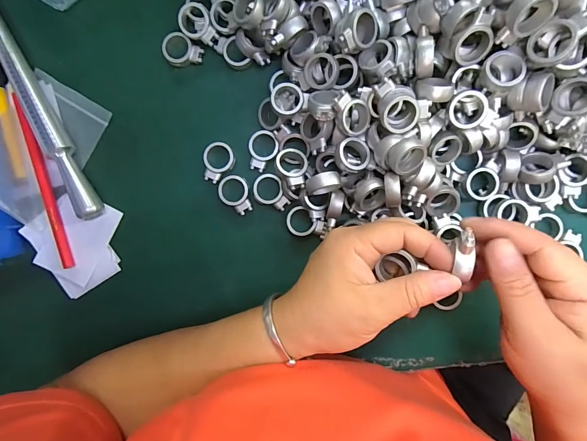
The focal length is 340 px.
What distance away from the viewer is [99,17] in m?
0.294

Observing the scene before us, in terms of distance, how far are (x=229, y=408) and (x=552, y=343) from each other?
0.560 ft

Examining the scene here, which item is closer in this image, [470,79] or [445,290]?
[445,290]

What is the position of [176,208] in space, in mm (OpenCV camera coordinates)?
(-105, -10, 304)

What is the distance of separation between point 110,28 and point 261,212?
20.9 centimetres

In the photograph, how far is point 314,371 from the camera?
0.215m

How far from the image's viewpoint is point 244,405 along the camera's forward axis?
172 mm

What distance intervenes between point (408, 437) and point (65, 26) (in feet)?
1.335

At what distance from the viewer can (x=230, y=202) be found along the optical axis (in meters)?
0.287

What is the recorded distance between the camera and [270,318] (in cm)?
22.0

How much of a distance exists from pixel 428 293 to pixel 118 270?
26.0cm

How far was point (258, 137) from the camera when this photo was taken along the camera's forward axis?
0.945 feet

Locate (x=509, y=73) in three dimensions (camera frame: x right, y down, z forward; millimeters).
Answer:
(150, -102, 233)

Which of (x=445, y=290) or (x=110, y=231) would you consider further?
(x=110, y=231)

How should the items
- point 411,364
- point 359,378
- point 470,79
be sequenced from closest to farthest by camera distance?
1. point 359,378
2. point 470,79
3. point 411,364

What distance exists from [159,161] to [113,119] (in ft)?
0.178

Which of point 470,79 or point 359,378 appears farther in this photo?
point 470,79

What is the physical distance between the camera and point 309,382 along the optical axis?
20.4cm

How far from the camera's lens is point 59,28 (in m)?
0.293

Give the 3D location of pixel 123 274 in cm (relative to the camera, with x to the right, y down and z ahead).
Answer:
(-15.6, 4.9, 30.9)

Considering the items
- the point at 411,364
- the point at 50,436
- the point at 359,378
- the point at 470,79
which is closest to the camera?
the point at 50,436

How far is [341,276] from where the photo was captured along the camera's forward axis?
7.88 inches

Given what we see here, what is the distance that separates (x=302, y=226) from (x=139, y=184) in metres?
0.152
